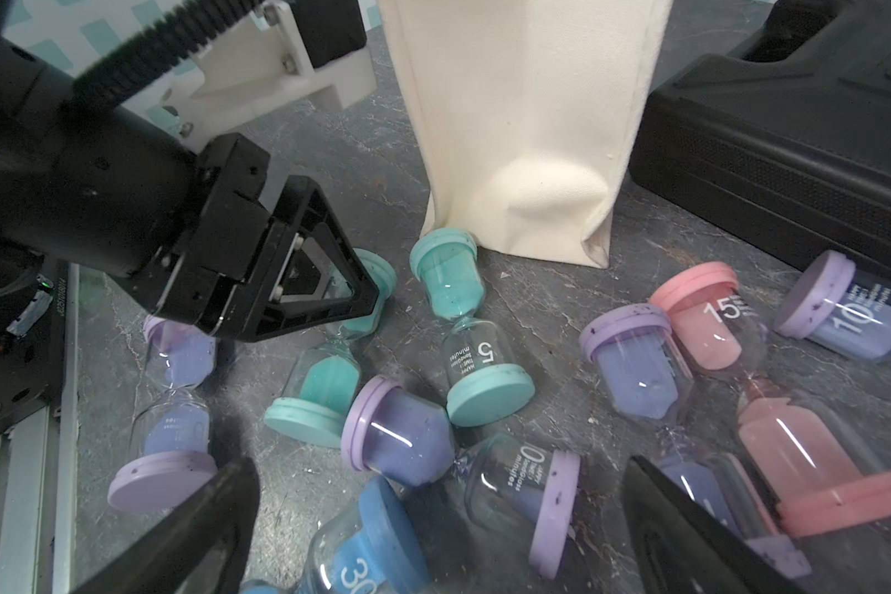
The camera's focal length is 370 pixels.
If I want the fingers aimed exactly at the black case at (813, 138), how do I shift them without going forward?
188 mm right; 61 mm up

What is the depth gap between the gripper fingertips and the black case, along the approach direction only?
137 mm

